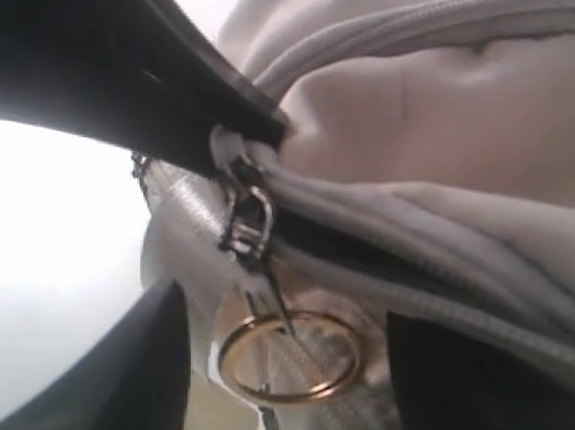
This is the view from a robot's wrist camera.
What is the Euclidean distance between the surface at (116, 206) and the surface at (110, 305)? Around 3.3 inches.
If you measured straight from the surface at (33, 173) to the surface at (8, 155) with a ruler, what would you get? Best guess: 1.7 inches.
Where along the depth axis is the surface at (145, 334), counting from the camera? It's about 3.8 inches away.
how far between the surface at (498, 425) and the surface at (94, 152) About 17.1 inches, straight-line.
